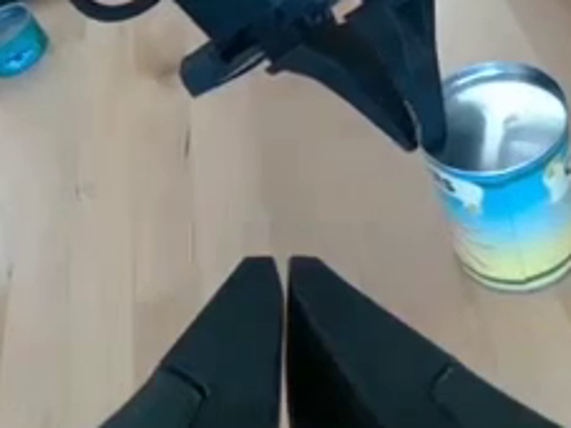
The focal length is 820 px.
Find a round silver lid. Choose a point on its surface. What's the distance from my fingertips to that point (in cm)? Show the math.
Where the fingertips would meet: pixel (293, 282), depth ≈ 10.9 cm
Round silver lid: pixel (511, 159), depth ≈ 35.8 cm
Forward = object depth - fingertip depth = 35.8 - 10.9 = 24.9 cm
Right of the fingertips ≈ 12.0 cm
Down from the fingertips ≈ -1.1 cm
Total distance = √(forward² + right² + down²) = √(24.9² + 12.0² + (-1.1)²) = 27.7 cm
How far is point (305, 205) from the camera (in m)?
0.507
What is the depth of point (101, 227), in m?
0.568
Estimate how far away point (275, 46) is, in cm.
37.2
